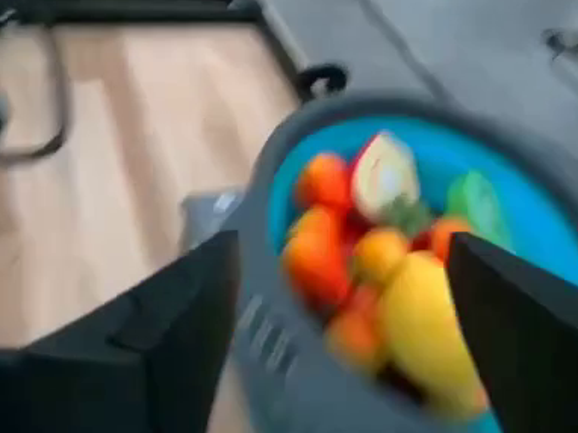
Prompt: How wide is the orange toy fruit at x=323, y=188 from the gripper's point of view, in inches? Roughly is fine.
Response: My estimate is 1 in.

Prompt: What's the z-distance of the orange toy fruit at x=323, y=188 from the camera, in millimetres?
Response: Looks like 257 mm.

